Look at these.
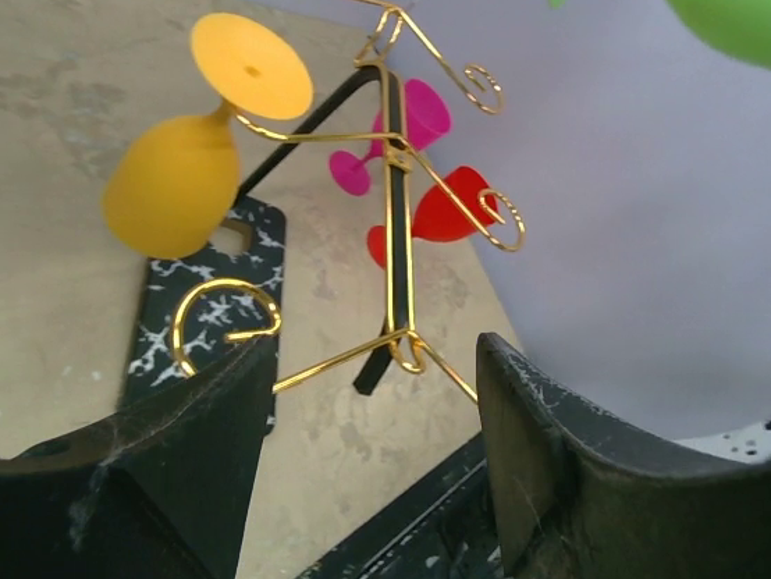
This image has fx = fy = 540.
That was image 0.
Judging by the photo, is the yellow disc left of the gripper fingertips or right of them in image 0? left
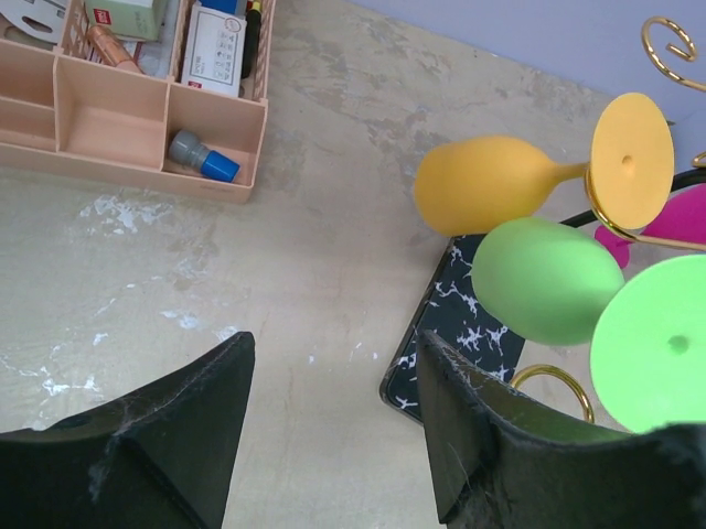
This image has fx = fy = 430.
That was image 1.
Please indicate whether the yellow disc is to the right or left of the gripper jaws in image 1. right
